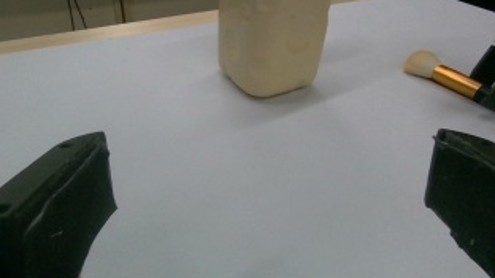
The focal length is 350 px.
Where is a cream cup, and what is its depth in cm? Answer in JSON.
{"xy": [276, 23], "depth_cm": 27.3}
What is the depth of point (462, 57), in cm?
42.1
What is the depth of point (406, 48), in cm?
43.6
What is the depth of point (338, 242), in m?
0.202
